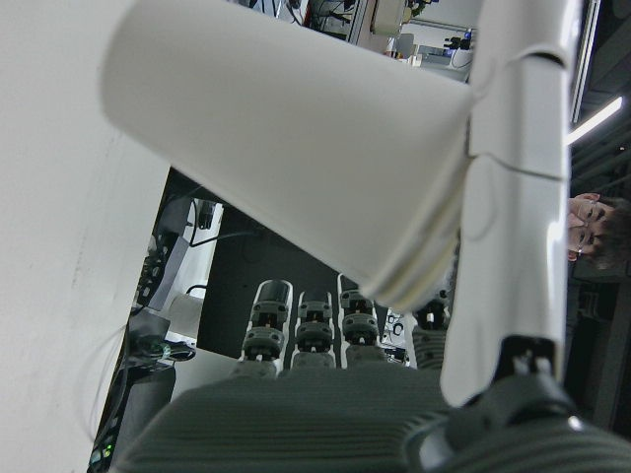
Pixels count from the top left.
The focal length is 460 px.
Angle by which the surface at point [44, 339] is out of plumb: 90°
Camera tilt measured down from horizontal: 9°
